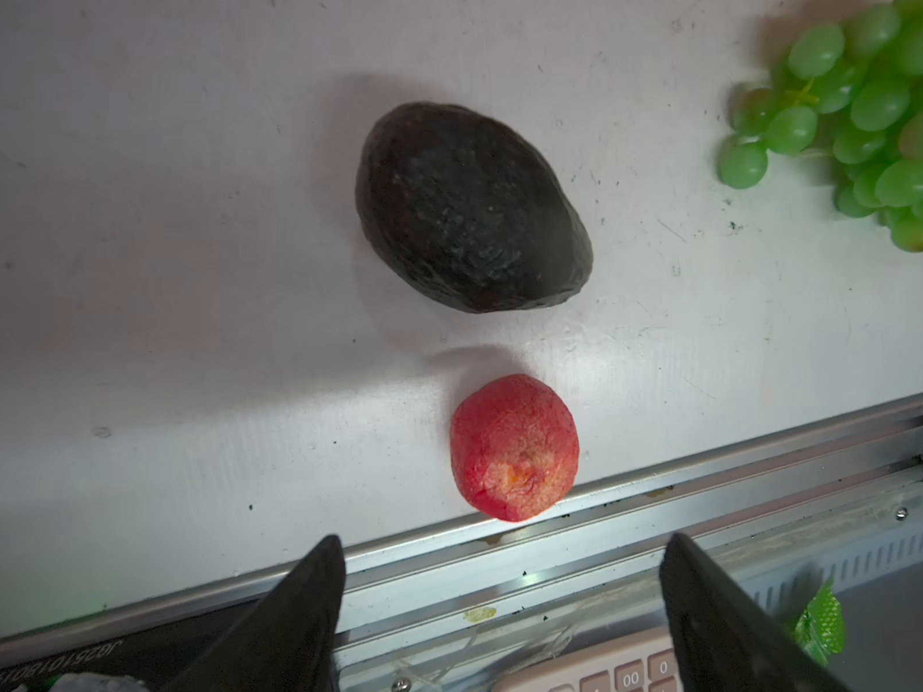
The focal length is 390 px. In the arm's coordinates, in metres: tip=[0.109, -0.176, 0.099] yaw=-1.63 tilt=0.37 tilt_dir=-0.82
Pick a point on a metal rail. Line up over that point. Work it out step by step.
Metal rail: at (722, 473)
Where the gripper would land: (454, 444)
Gap right in the picture ≈ 0.168 m
Gap up in the picture ≈ -0.054 m
Picture right, in the arm's axes = (cos(yaw), sin(yaw)) = (cos(-1.63), sin(-1.63)) = (-0.059, -0.998)
Picture up, in the arm's axes = (-sin(yaw), cos(yaw)) = (0.998, -0.059)
Move = gap right × picture right + gap up × picture up = 0.168 × (-0.059, -0.998) + (-0.054) × (0.998, -0.059) = (-0.064, -0.164) m
Target = tip + move = (0.109, -0.176) + (-0.064, -0.164) = (0.045, -0.340) m
Length of the move = √((-0.064)² + (-0.164)²) = 0.176 m
Lined up before the move (within 0.02 m)? 0.176 ≥ 0.02, so no
